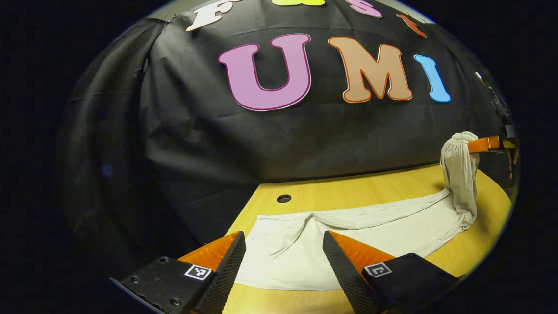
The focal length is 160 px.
Please report the distance between the lens and the surface at column 264, row 283. Answer: About 7.7 in.
The surface at column 202, row 158: how much farther than the surface at column 378, row 235? Answer: About 12.8 in.
which one is more distant the surface at column 230, row 73 or the surface at column 317, row 213 Answer: The surface at column 230, row 73.
The surface at column 230, row 73 to the smooth wooden table located at column 402, row 183, how far? Answer: About 29.5 in.
